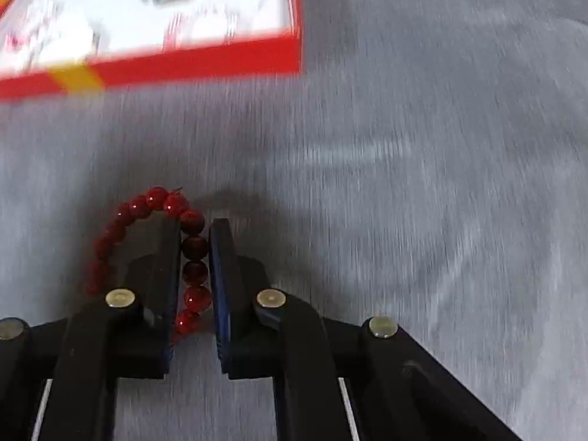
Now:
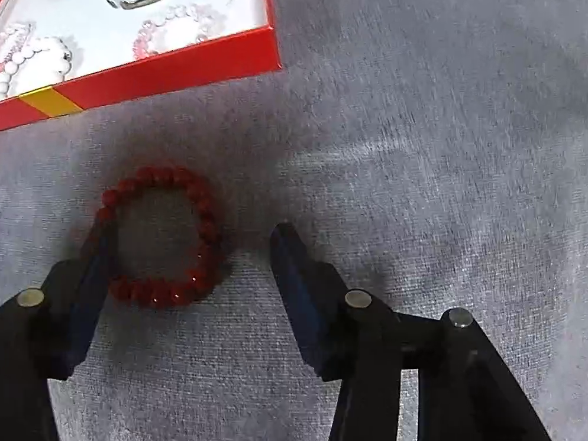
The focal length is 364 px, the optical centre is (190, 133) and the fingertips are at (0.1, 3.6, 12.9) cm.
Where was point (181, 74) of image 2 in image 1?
[208, 65]
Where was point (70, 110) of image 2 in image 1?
[93, 88]
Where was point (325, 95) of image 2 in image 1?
[339, 100]
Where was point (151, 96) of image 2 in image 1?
[175, 82]
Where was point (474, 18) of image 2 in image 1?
[478, 51]
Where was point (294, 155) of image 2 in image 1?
[308, 151]
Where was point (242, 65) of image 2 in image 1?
[266, 65]
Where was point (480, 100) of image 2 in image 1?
[478, 120]
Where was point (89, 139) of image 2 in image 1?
[110, 117]
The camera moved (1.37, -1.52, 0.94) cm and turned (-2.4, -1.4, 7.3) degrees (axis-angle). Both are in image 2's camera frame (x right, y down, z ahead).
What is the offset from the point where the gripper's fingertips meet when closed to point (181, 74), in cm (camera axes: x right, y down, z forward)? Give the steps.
In image 1: (208, 65)
Lens distortion: small
With the camera's turn undone = (208, 65) rotated by (2.4, 1.4, -7.3) degrees = (207, 47)
Shift in y = 47 - 74 = -27 px
Pixels from centre = 47 - 133 = -86 px
Depth = (focal length * move down - pixels from centre * move ahead) / shift = (364 * (-1.52) - (-86) * 0.94) / (-27) = (-553.28 - (-80.84)) / (-27) = -472.44 / (-27) = 17.5 cm
Right of the camera = (x - centre x) * depth / focal length = (181 - 190) * 17.5 / 364 = -0.4 cm
Down from the camera = (y - centre y) * depth / focal length = (74 - 133) * 17.5 / 364 = -2.8 cm
Offset = (right, down, depth) - fingertips = (-0.4, -2.8, 17.5) - (0.1, 3.6, 12.9) = (-0.5, -6.4, 4.6) cm
Between the fingers? no
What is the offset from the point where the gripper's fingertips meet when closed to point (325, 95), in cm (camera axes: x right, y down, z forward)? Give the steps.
In image 1: (339, 100)
Lens distortion: small
With the camera's turn undone = (339, 100) rotated by (2.4, 1.4, -7.3) degrees = (344, 65)
Shift in y = 65 - 95 = -30 px
Pixels from centre = 65 - 133 = -68 px
Depth = (focal length * move down - pixels from centre * move ahead) / shift = (364 * (-1.52) - (-68) * 0.94) / (-30) = (-553.28 - (-63.92)) / (-30) = -489.36 / (-30) = 16.3 cm
Right of the camera ≈ 6.3 cm
Down from the camera ≈ -1.8 cm
Offset = (right, down, depth) - fingertips = (6.3, -1.8, 16.3) - (0.1, 3.6, 12.9) = (6.2, -5.4, 3.4) cm
Between the fingers? no
